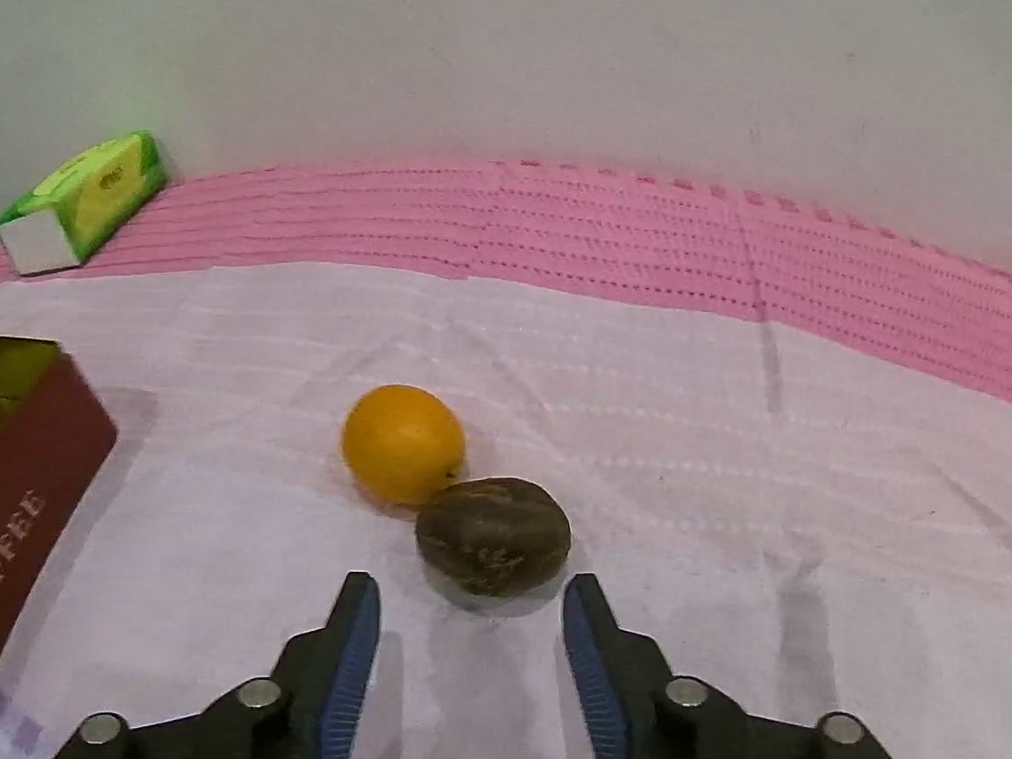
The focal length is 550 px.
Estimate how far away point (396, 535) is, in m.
0.17
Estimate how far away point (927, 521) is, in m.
0.15
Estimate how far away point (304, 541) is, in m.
0.17
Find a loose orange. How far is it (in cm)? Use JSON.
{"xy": [404, 443], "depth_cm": 15.8}
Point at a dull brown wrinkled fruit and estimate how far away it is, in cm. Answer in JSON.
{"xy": [493, 543], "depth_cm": 13.4}
